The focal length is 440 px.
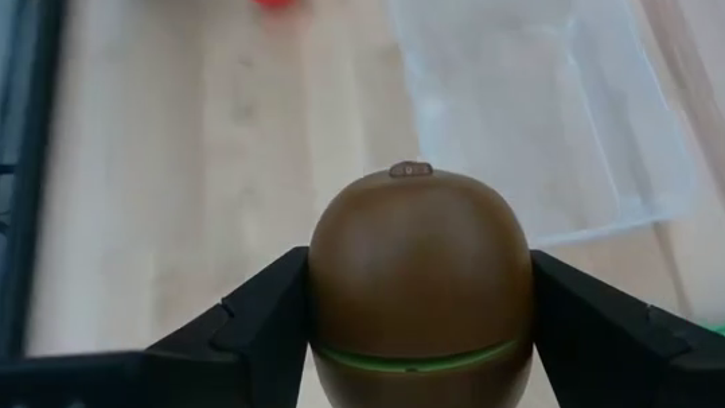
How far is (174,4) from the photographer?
43.8cm

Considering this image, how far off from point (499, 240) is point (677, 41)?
33.3 centimetres

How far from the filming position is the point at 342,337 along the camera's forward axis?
0.089 meters

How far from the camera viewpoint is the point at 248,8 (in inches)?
16.33

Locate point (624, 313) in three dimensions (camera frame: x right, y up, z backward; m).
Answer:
(0.044, -0.018, -0.070)

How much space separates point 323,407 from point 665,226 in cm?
26.1

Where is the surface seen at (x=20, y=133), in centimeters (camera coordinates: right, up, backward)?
(-31.4, 6.5, -41.5)

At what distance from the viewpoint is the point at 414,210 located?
88mm

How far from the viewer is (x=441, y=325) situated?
0.273 feet

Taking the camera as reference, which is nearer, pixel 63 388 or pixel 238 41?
pixel 63 388

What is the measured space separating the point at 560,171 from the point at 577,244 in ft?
0.176

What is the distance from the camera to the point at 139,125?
1.327ft

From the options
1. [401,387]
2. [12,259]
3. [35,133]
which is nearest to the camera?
[401,387]

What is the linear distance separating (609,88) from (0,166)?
1.761ft

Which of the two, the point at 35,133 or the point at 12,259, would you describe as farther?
the point at 35,133

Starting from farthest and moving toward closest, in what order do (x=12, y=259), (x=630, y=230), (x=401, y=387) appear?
1. (x=12, y=259)
2. (x=630, y=230)
3. (x=401, y=387)

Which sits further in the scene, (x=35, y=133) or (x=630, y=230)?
(x=35, y=133)

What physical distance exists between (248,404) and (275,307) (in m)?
0.016

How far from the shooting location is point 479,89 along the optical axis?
33.8 centimetres

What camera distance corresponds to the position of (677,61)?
0.308 meters

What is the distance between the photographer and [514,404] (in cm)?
9.5

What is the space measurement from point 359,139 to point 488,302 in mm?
276

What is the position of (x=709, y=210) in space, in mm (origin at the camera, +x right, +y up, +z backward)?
(232, -5, -275)
